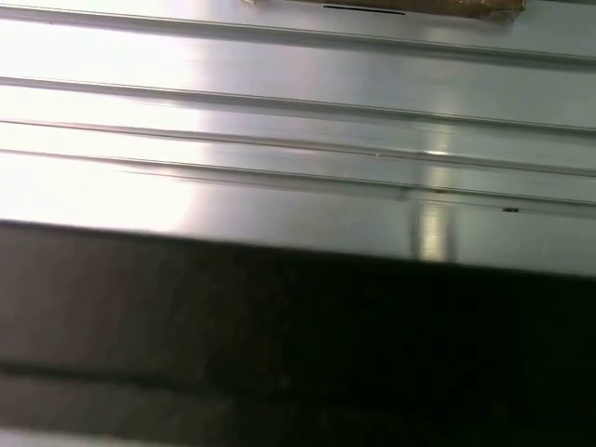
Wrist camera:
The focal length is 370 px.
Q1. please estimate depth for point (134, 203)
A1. Looking through the camera, point (134, 203) is about 198 mm away.

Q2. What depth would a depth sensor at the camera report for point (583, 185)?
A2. The distance between the camera and point (583, 185) comes out to 200 mm.

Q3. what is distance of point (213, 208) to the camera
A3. Point (213, 208) lies at roughly 198 mm from the camera.

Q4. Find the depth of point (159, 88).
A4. Point (159, 88) has a depth from the camera of 201 mm.

